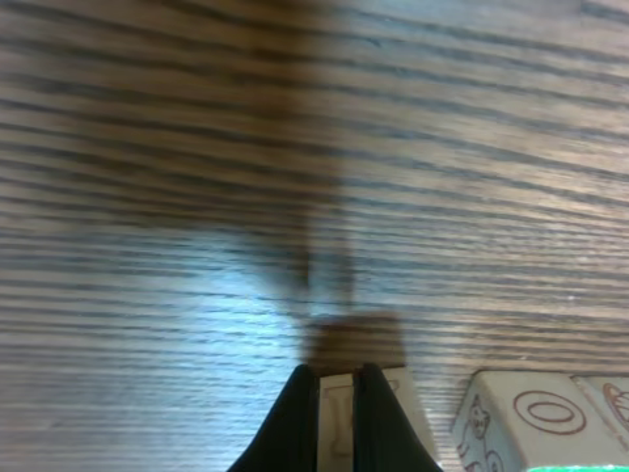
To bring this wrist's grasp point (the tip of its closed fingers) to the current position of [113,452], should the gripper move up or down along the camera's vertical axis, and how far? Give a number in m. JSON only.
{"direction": "down", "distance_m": 0.030}

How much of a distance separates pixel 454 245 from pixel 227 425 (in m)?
0.083

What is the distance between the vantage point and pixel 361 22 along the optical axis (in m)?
0.076

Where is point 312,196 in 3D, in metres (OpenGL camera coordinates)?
(0.000, 0.009, -0.092)

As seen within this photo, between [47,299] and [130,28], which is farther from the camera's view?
[47,299]

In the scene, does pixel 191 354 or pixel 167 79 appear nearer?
pixel 167 79

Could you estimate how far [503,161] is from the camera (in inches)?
3.58

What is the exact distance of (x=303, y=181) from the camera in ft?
0.295

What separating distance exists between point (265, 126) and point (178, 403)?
0.081 meters

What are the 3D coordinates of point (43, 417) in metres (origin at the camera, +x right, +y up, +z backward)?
(-0.073, -0.049, -0.117)

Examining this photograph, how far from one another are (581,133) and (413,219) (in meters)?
0.040

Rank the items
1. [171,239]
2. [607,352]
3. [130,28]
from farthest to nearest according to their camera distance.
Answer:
[607,352] > [171,239] > [130,28]

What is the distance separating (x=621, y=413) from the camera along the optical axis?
114 mm

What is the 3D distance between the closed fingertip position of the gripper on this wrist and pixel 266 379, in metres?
0.027

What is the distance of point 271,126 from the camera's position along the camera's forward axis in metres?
0.084

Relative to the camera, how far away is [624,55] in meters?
0.082

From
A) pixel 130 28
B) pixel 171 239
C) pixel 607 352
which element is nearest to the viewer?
pixel 130 28

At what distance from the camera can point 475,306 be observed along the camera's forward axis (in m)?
0.110

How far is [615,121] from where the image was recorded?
8.8 cm

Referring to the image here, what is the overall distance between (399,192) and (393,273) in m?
0.021

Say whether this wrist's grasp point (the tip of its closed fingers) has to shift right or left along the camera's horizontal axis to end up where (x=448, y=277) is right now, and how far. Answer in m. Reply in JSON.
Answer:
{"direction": "right", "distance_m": 0.031}

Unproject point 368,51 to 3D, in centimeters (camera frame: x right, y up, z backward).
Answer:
(1.0, 3.4, -7.9)

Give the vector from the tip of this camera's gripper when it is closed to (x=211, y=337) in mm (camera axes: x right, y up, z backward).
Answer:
(-28, 8, -13)

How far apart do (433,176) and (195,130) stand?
1.97 inches

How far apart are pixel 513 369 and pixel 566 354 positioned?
0.64 inches

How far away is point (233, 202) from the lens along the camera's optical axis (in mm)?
91
